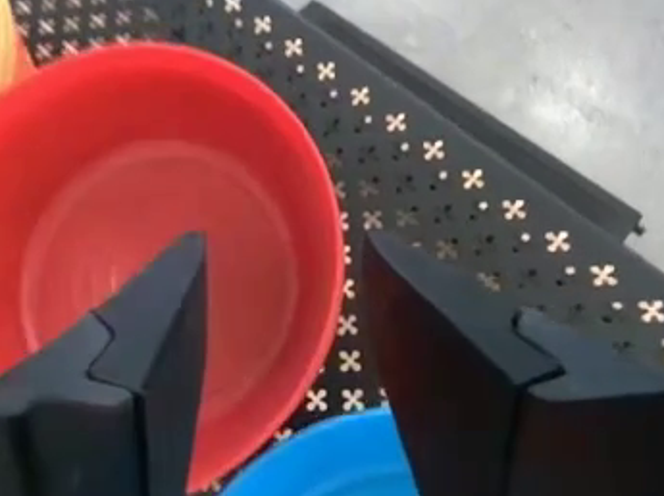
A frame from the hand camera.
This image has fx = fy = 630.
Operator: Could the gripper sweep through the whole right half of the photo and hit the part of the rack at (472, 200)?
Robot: yes
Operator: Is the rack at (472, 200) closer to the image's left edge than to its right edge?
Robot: no
